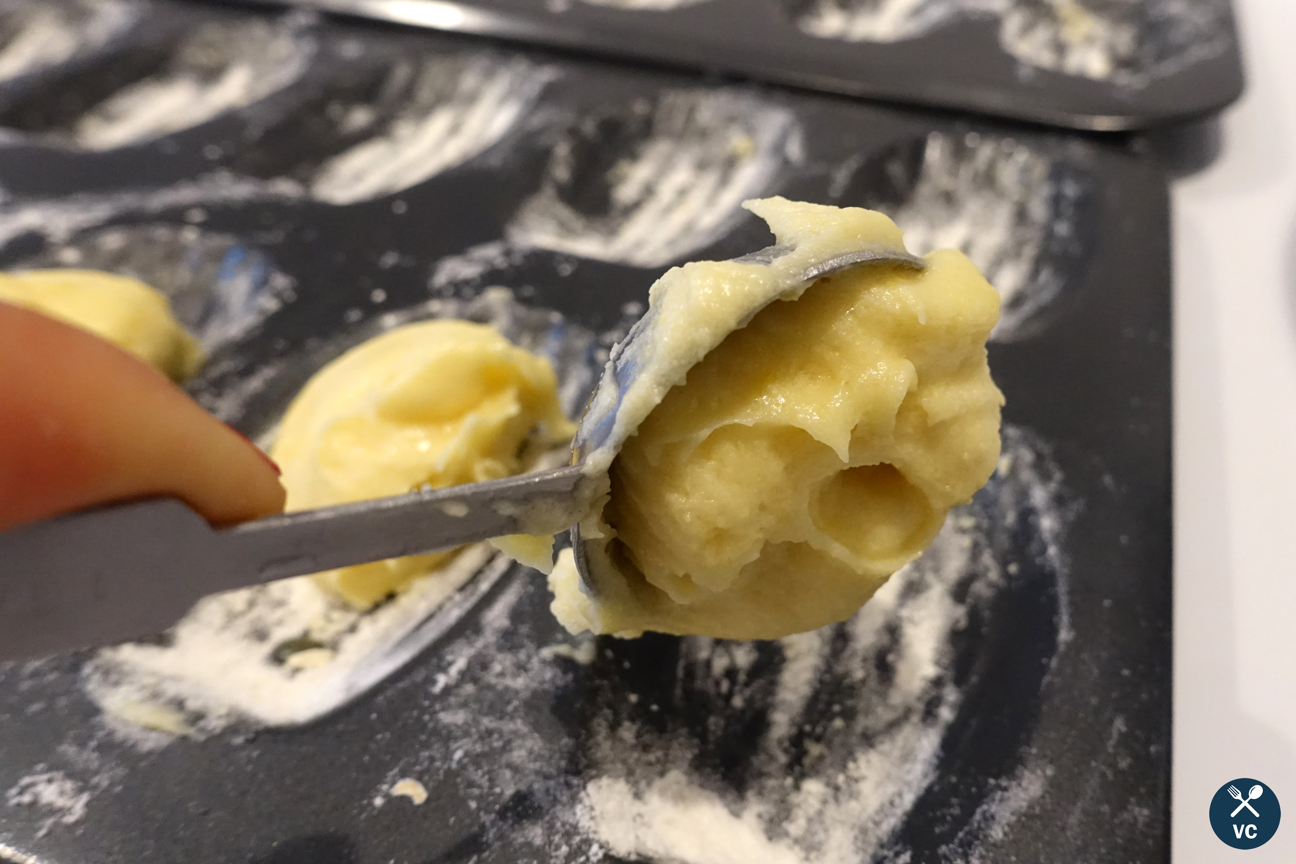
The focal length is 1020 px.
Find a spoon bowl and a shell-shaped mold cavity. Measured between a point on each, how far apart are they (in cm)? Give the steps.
Spoon bowl: pixel (642, 338), depth ≈ 8.4 cm
Shell-shaped mold cavity: pixel (394, 121), depth ≈ 19.0 cm
Difference across the image ≈ 6.8 cm
Depth difference = 19.0 − 8.4 = 10.6 cm
Distance = √(difference across the image² + depth difference²) = √(6.8² + 10.6²) = 12.6 cm
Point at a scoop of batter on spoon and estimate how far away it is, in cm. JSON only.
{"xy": [783, 432], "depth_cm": 8.8}
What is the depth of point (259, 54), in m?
0.195
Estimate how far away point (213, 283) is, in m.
0.160
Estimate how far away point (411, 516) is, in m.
0.079
